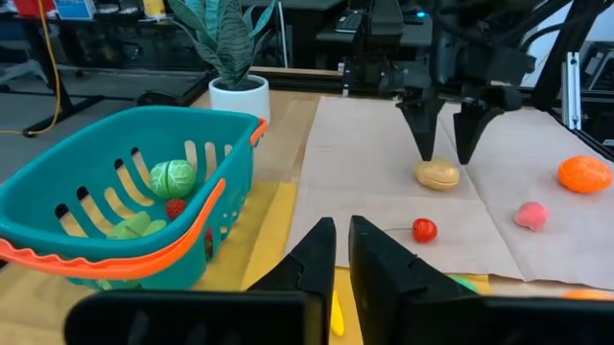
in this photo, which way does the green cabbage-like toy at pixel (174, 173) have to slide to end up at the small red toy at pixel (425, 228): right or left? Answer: right
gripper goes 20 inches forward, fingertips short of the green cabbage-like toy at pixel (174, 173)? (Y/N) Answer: N
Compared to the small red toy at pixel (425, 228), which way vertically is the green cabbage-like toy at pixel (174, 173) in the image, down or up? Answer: up
